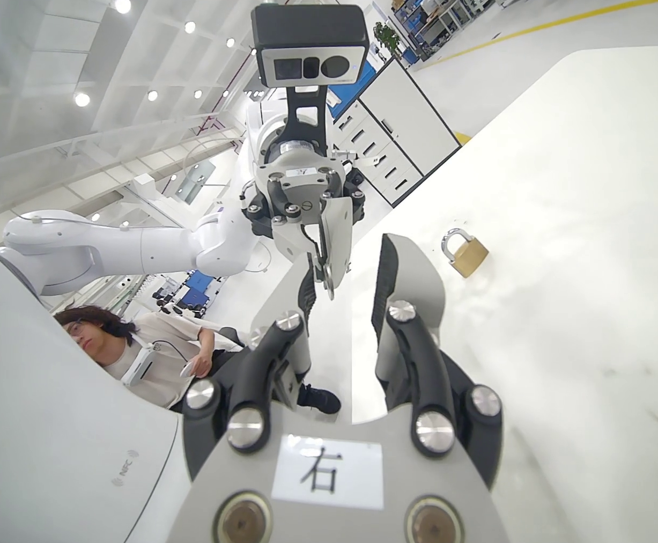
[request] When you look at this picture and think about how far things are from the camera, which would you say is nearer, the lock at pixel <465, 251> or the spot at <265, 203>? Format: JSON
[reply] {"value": "spot at <265, 203>"}
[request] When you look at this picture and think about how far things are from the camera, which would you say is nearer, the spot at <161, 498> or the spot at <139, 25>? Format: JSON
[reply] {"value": "spot at <161, 498>"}
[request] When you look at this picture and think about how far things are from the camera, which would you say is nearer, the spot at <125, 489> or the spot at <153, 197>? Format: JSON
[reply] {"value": "spot at <125, 489>"}
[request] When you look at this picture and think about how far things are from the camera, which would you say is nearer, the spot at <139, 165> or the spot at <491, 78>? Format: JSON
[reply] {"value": "spot at <491, 78>"}
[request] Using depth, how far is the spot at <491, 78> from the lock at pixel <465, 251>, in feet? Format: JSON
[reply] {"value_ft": 10.7}
